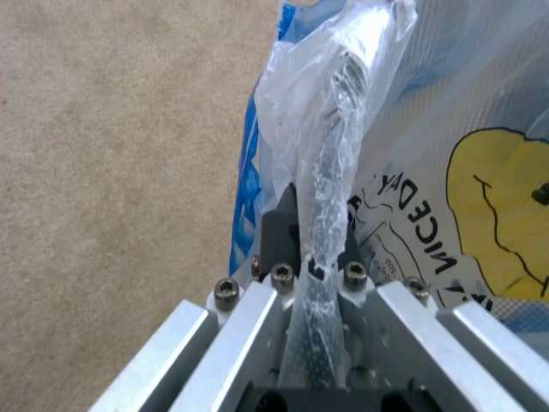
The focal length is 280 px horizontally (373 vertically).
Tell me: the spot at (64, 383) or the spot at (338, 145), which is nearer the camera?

the spot at (338, 145)

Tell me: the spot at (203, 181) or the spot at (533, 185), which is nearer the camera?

the spot at (533, 185)

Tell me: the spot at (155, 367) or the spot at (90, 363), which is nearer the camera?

the spot at (155, 367)

